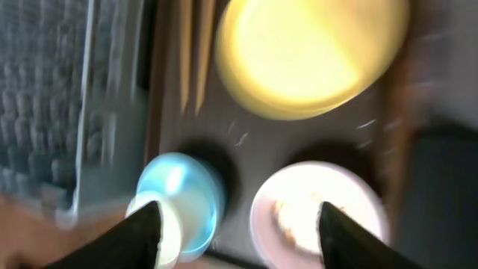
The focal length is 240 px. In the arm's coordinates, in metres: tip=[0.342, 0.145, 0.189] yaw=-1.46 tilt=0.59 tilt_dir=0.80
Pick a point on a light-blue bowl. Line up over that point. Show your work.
Light-blue bowl: pixel (176, 175)
Going straight down, the gripper lands at: (299, 171)
Gap right in the image ≈ -0.159 m
Gap up in the image ≈ -0.017 m
Image right, in the arm's axes = (cos(yaw), sin(yaw)) = (cos(-1.46), sin(-1.46)) = (0.111, -0.994)
Image up, in the arm's axes = (-sin(yaw), cos(yaw)) = (0.994, 0.111)
Move = gap right × image right + gap up × image up = -0.159 × (0.111, -0.994) + (-0.017) × (0.994, 0.111) = (-0.035, 0.156) m
New position = tip + move = (0.342, 0.145) + (-0.035, 0.156) = (0.307, 0.301) m
Length of the move = √((-0.035)² + 0.156²) = 0.160 m
Lined up before the move (within 0.02 m)? 0.160 ≥ 0.02, so no
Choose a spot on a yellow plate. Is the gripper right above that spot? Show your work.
Yellow plate: pixel (306, 51)
Going straight down, the gripper lands at: (299, 171)
Gap right in the image ≈ 0.002 m
Gap up in the image ≈ 0.129 m
Image right, in the arm's axes = (cos(yaw), sin(yaw)) = (cos(-1.46), sin(-1.46)) = (0.111, -0.994)
Image up, in the arm's axes = (-sin(yaw), cos(yaw)) = (0.994, 0.111)
Move = gap right × image right + gap up × image up = 0.002 × (0.111, -0.994) + 0.129 × (0.994, 0.111) = (0.128, 0.012) m
New position = tip + move = (0.342, 0.145) + (0.128, 0.012) = (0.470, 0.157) m
Length of the move = √(0.128² + 0.012²) = 0.129 m
Lined up (within 0.02 m)? 0.129 ≥ 0.02, so no
